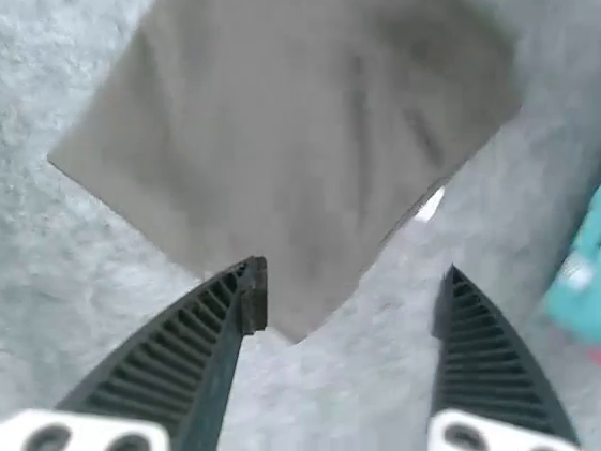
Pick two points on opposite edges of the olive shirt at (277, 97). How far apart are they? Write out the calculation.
Actual size ~ 16.4 cm
Endpoints: (150, 8), (424, 200)
Apparent size = sqrt((424 - 150)**2 + (200 - 8)**2) = 335 px
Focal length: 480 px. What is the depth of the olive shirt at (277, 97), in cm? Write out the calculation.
Depth = focal length * actual size / apparent size = 480 * 16.4 / 335 = 23.5 cm
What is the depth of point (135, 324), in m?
0.279
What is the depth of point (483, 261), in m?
0.244
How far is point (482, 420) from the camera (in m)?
0.074
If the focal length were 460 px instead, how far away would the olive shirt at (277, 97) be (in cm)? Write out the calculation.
Depth = focal length * actual size / apparent size = 460 * 16.4 / 335 = 22.5 cm
